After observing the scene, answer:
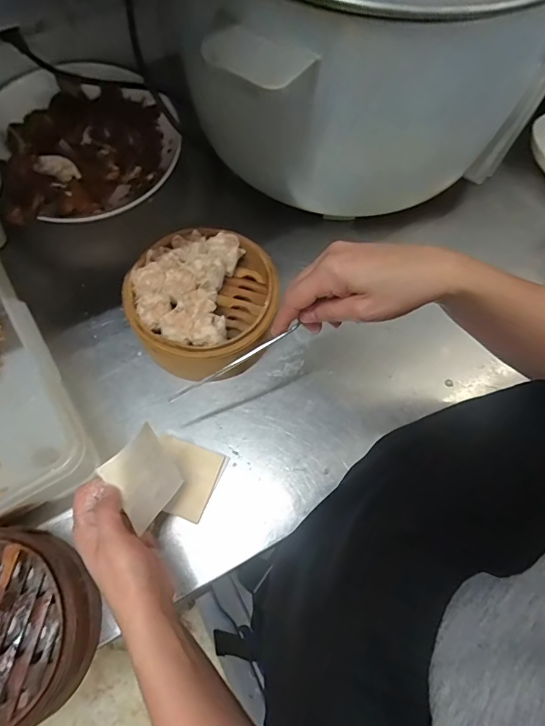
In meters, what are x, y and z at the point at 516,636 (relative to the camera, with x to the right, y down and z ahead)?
(0.094, 0.105, 0.161)

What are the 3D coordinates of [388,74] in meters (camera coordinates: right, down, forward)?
(0.100, -0.247, 0.388)

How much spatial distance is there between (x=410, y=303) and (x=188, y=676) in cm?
30.9

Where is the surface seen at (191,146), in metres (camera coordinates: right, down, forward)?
(-0.105, -0.279, 0.576)

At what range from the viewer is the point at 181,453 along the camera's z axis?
1.493 ft

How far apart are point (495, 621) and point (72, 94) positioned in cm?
74.0

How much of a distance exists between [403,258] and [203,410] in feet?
0.88

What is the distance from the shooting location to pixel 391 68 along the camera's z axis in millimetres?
383

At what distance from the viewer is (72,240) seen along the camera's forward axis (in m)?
0.61

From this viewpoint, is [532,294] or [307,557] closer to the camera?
[307,557]

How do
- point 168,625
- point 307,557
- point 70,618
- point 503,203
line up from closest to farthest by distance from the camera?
1. point 307,557
2. point 168,625
3. point 70,618
4. point 503,203

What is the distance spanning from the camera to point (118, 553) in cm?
31.2

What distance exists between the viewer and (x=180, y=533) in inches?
16.68

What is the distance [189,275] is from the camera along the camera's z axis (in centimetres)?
47.1

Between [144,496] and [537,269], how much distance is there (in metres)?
0.57

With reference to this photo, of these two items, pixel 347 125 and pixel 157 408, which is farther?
pixel 157 408

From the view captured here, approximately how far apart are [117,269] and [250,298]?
0.858 feet

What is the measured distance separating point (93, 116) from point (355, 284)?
521 millimetres

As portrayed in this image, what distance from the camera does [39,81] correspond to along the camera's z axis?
1.976 feet

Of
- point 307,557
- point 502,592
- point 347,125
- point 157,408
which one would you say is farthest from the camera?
point 157,408

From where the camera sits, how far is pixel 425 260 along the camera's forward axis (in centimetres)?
31.0

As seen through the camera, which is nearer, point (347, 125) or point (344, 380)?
point (347, 125)

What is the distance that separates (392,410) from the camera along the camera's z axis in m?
0.49
